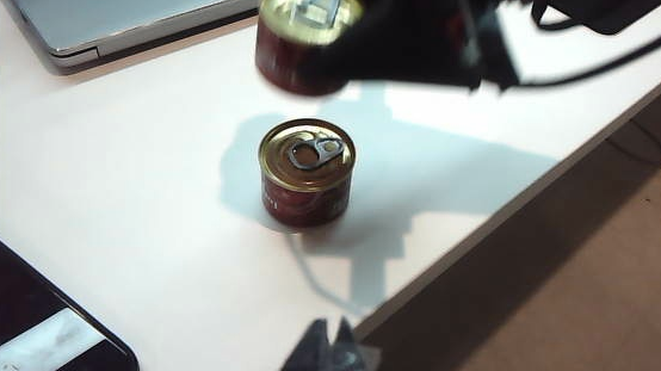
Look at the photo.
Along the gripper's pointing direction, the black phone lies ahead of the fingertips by 9.2 cm.
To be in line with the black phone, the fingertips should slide 13.5 cm to the left.
